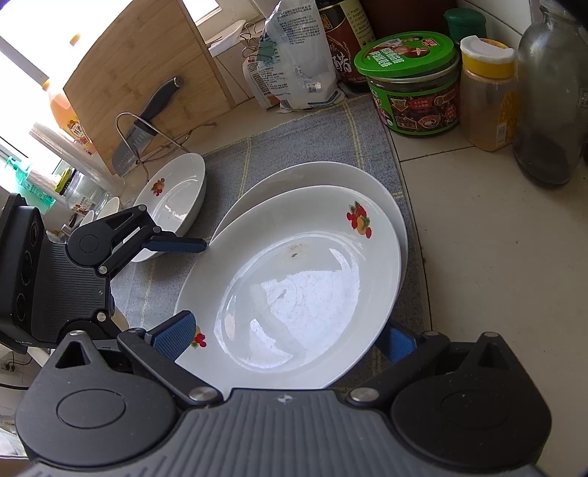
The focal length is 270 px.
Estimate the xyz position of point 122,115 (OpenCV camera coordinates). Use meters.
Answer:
(-0.269, -0.226, 0.352)

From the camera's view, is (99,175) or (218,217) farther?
(99,175)

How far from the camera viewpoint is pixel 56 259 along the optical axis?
0.16 meters

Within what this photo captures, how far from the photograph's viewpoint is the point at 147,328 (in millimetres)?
313

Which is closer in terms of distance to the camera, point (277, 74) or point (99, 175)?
point (277, 74)

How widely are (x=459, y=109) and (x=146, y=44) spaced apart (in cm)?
42.3

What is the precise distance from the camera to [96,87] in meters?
0.35

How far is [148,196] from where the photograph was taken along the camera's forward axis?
16.55 inches

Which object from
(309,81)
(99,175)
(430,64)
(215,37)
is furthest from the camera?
(99,175)

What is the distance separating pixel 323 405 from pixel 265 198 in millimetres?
217

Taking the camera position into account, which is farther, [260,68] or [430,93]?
[260,68]

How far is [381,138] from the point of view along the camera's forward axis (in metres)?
0.26

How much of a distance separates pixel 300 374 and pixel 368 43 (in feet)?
1.11

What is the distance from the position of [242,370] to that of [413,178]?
0.21 metres

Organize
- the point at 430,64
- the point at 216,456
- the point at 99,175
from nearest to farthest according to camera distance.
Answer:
1. the point at 216,456
2. the point at 430,64
3. the point at 99,175

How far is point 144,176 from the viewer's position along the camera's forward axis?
0.53m

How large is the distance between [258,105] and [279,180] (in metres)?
0.26

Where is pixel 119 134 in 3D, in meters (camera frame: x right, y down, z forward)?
(-0.292, -0.208, 0.389)

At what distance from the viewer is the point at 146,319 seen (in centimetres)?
32.1

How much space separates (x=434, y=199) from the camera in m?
0.20

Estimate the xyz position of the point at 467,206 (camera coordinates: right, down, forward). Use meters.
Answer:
(0.151, -0.037, 0.186)

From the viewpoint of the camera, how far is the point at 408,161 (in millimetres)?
231

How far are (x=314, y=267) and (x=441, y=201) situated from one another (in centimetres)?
12.5
